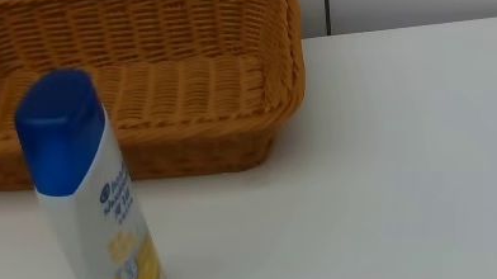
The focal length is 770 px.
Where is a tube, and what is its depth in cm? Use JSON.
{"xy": [98, 221], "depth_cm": 39.2}
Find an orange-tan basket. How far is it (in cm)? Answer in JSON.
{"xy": [110, 69], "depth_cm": 68.7}
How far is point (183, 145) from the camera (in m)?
0.541
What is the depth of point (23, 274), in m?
0.526
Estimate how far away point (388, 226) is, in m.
0.529
